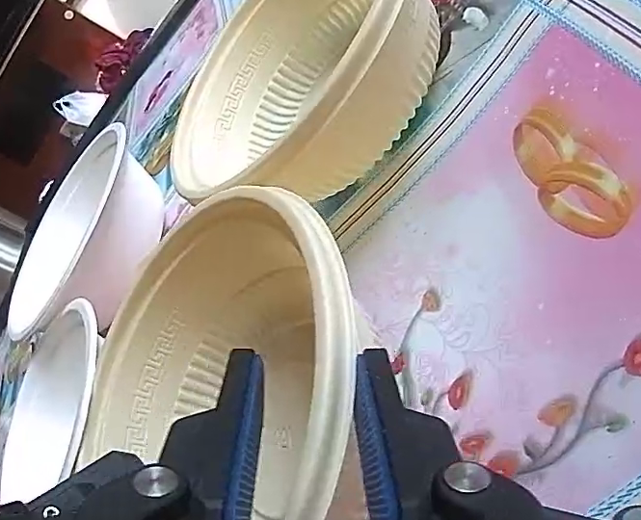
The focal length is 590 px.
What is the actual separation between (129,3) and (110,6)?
0.275ft

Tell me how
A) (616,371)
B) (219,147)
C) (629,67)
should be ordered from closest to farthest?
1. (616,371)
2. (629,67)
3. (219,147)

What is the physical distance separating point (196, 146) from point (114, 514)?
0.663ft

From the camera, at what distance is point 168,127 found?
0.436 m

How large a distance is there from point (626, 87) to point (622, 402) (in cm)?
8.1

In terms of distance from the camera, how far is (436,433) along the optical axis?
93 mm

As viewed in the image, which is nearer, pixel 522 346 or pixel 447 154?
pixel 522 346

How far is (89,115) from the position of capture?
7.459ft

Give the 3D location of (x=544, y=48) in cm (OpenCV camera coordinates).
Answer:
(7.0, -6.4, 16.7)

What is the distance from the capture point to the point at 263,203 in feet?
0.515

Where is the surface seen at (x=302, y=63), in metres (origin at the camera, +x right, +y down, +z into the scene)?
(-0.009, -0.096, 0.280)

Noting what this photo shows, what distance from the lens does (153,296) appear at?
0.200m

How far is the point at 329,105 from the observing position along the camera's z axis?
0.174 metres

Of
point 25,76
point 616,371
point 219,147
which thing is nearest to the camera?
point 616,371

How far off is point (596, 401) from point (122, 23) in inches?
99.86

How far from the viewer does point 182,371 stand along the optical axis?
0.677ft

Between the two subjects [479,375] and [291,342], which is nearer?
[479,375]

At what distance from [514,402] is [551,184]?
58 millimetres

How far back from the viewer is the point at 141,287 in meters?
0.200

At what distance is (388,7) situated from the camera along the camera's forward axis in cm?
16.7

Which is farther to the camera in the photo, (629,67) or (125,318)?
(125,318)

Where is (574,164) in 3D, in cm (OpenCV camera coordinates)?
(6.7, -2.4, 14.6)

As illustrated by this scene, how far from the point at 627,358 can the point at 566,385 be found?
0.016m
